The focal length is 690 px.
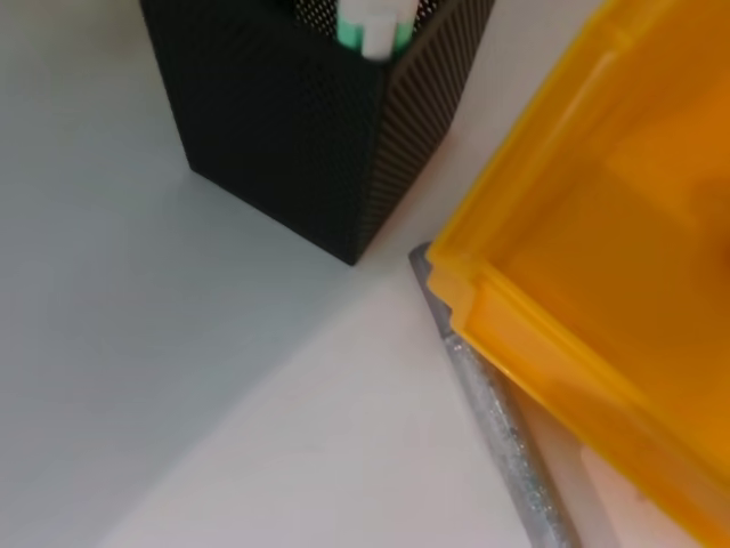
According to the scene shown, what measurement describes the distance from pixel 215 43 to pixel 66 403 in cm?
12.1

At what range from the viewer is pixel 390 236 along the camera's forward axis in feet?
0.81

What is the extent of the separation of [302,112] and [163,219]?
0.09 m

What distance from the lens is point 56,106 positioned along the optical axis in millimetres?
256

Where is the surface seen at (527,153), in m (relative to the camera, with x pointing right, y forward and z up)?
(0.037, 0.163, 0.029)

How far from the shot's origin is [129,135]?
0.834 feet

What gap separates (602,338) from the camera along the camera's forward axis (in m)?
0.24

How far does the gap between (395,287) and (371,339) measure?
0.069ft

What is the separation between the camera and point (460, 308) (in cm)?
19.7

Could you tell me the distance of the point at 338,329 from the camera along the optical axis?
23.4cm

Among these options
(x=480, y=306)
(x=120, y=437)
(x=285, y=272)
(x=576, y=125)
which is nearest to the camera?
(x=576, y=125)

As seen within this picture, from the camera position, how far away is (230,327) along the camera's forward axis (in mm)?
231

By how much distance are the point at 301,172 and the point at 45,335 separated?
0.331 feet

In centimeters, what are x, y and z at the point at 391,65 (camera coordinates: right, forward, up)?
(0.4, 14.9, 4.5)

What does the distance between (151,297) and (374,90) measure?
0.12 m

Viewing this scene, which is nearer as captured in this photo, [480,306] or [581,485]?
[480,306]

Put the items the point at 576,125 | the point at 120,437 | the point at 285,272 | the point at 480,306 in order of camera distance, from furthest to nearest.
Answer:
1. the point at 285,272
2. the point at 120,437
3. the point at 480,306
4. the point at 576,125

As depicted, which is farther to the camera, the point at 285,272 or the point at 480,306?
the point at 285,272

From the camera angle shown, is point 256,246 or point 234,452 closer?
point 234,452

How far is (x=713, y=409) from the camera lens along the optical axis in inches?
9.21

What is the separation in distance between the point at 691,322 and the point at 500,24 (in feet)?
0.46

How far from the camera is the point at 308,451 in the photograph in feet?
0.72

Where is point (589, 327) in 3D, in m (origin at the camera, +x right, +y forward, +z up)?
(0.075, 0.240, -0.018)
